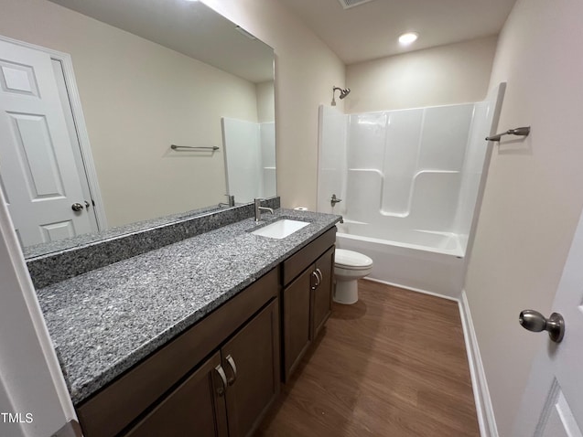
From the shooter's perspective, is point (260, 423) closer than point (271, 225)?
Yes

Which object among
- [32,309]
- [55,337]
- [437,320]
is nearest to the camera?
[32,309]

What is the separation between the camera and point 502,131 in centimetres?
170

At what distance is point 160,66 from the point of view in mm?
1125

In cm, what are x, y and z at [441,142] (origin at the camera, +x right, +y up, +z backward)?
(165, 84, -267)

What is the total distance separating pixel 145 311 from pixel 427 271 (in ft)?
7.72

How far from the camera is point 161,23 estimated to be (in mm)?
1122

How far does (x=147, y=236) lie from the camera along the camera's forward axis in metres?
1.12

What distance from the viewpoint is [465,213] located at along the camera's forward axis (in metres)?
2.40

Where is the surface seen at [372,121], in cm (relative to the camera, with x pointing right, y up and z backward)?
(98, 119, -297)

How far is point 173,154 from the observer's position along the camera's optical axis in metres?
1.22

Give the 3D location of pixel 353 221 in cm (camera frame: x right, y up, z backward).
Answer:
(85, -4, -333)

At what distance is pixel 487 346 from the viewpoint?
1.37 m

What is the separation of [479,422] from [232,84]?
2292 millimetres

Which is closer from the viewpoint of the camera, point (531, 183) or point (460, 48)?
point (531, 183)

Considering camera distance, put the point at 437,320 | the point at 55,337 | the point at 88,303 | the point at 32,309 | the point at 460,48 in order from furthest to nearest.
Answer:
the point at 460,48
the point at 437,320
the point at 88,303
the point at 55,337
the point at 32,309

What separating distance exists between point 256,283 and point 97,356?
51 centimetres

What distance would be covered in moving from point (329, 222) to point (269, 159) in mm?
691

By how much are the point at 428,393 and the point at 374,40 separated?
9.33ft

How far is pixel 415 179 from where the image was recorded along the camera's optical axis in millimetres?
2882

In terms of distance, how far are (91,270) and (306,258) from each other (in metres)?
0.94

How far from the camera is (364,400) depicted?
1356mm

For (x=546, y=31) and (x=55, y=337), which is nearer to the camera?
(x=55, y=337)
